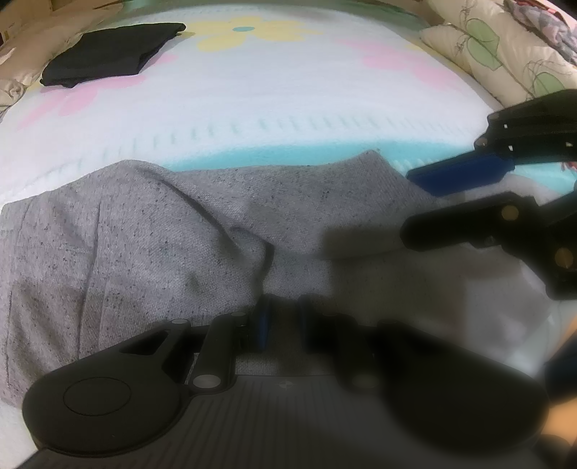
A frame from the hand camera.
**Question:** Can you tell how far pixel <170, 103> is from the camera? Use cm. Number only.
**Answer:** 25.3

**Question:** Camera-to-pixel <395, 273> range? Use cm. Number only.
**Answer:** 15.6

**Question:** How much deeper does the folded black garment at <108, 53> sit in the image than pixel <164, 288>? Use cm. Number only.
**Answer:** 15.4

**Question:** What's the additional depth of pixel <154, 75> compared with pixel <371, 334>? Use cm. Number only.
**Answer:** 20.2

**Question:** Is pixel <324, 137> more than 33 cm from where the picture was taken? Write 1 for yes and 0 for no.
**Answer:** 0

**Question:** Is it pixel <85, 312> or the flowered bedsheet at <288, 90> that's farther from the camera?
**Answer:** flowered bedsheet at <288, 90>

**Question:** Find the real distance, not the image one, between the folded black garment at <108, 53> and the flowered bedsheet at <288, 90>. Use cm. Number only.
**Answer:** 32.8

